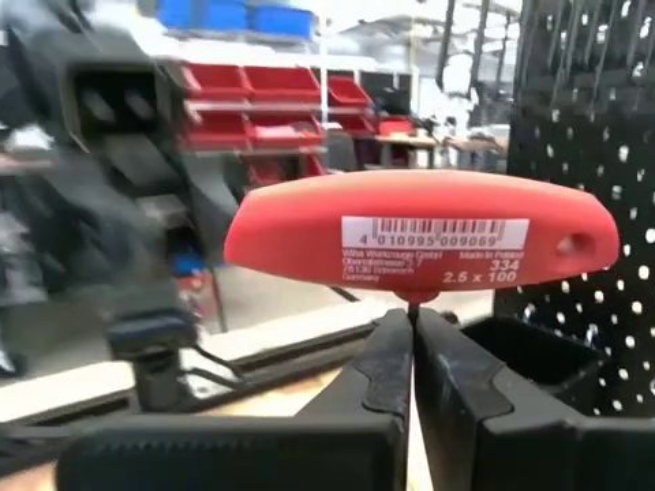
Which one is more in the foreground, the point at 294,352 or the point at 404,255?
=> point at 404,255
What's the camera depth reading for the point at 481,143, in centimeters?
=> 348.4
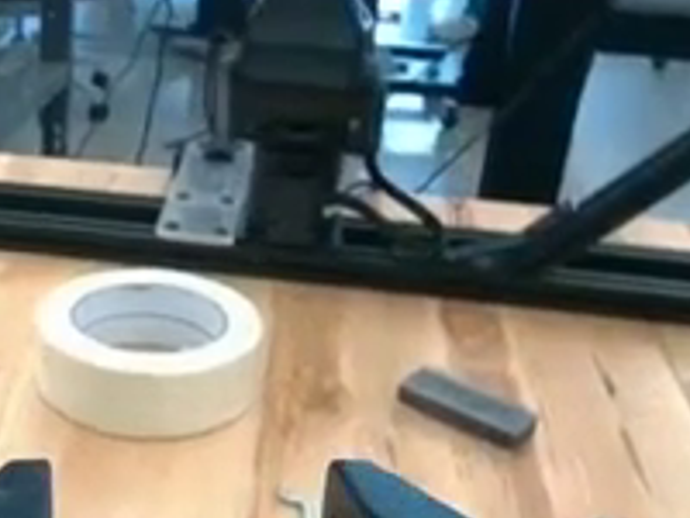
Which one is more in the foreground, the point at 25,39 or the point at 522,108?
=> point at 522,108
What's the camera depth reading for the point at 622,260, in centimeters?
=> 77.3
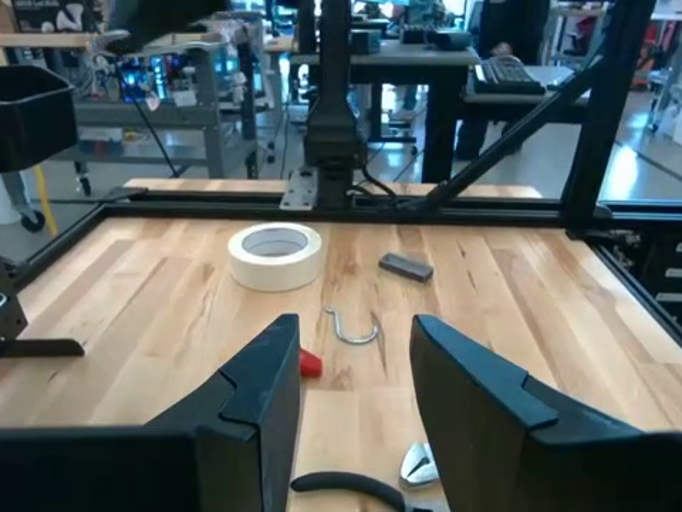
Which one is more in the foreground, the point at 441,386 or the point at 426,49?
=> point at 441,386
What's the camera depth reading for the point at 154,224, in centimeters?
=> 70.8
